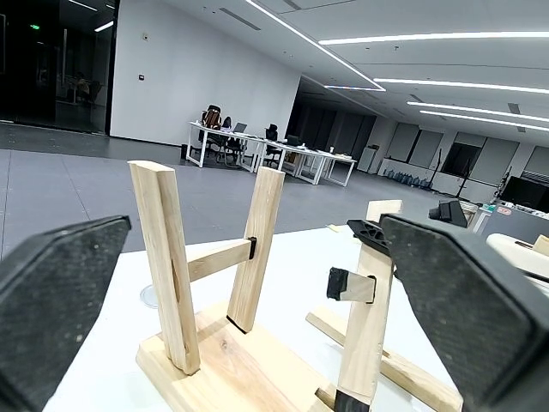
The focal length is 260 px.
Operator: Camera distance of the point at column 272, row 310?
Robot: 45.2cm
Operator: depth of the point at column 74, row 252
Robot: 7.4cm
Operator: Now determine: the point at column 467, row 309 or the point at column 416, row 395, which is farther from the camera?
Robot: the point at column 416, row 395
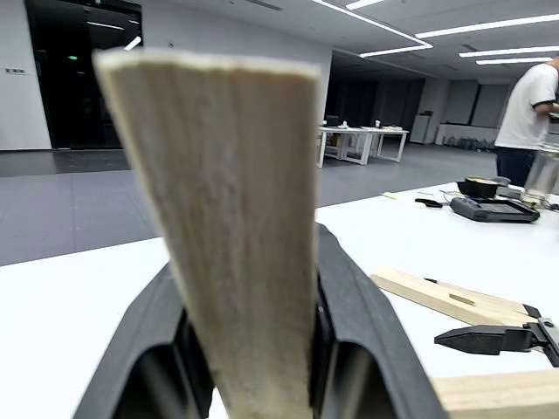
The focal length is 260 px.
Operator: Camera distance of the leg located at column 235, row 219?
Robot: 5.2cm
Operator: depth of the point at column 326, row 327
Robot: 5.6cm
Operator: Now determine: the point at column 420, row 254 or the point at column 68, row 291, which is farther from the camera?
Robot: the point at column 420, row 254
